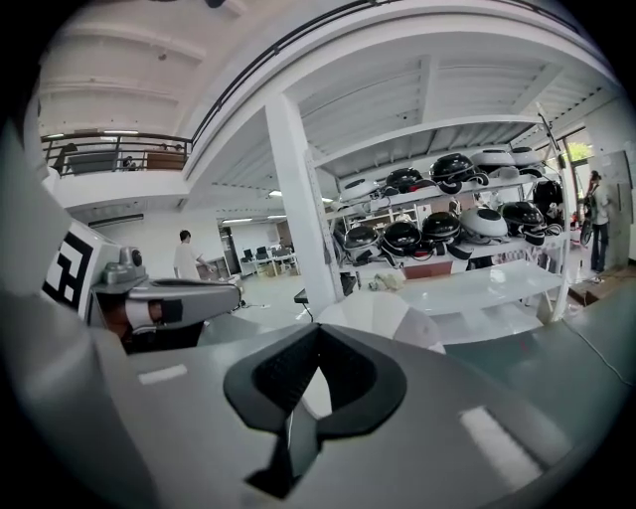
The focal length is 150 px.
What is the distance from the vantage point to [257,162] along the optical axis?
7.846 feet

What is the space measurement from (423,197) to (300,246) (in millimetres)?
901

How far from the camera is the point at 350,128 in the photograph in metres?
1.93

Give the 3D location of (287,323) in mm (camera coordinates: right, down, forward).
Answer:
(-541, 1190, 2346)

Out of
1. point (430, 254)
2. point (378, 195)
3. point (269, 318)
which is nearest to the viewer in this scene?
point (430, 254)

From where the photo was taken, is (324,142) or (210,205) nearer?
(324,142)

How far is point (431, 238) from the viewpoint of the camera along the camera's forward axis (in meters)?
0.90

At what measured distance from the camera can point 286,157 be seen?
102.4 centimetres

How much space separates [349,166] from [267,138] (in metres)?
1.46

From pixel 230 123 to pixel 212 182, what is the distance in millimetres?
1649

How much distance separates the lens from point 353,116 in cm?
165.9

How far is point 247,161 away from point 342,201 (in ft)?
7.31

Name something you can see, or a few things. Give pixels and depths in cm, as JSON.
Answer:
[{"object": "white seat", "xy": [382, 317], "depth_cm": 89.1}]

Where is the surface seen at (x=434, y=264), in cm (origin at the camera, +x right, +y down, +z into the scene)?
(117.8, 12.7, 132.2)

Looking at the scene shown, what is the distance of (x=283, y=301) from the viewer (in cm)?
322.3

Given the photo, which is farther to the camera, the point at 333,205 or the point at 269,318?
the point at 269,318

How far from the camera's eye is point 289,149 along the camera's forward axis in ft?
3.28

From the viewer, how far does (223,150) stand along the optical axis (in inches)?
59.15
